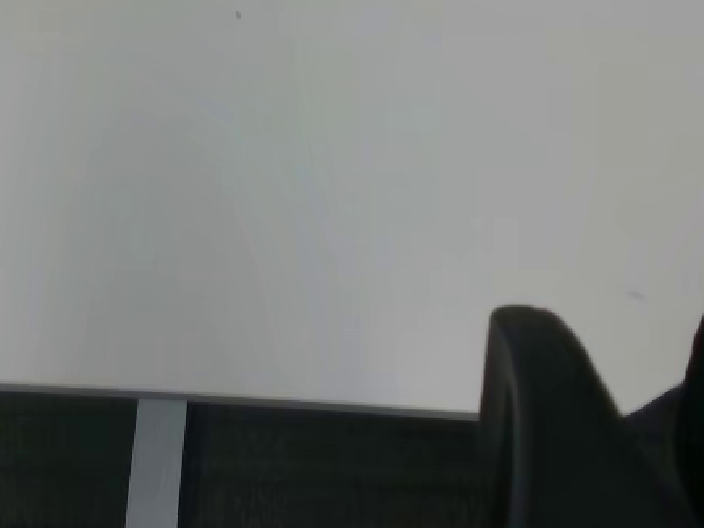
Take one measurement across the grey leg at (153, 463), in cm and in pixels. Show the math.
Physical span ≈ 6.4 cm
Endpoints: (132, 462), (182, 466)
Span in the image = √((182 − 132)² + (466 − 462)²) = 50 px
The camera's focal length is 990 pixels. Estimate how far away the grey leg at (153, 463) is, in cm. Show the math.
Depth = focal length × physical span / span in the image = 990 × 6.4 / 50 = 126.7 cm
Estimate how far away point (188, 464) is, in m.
1.286
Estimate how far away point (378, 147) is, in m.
0.519
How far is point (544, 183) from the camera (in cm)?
51.0
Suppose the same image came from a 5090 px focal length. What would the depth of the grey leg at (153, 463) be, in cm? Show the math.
Depth = focal length × physical span / span in the image = 5090 × 6.4 / 50 = 651.5 cm
